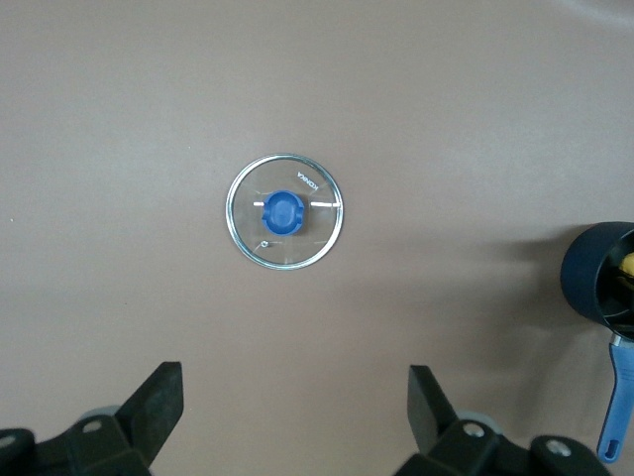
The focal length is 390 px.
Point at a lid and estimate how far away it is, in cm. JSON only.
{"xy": [285, 212], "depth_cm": 51.7}
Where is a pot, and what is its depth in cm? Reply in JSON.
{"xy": [594, 273], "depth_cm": 51.5}
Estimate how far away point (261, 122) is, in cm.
55.8
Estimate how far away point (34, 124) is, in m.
0.551
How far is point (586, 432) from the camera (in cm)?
62.5
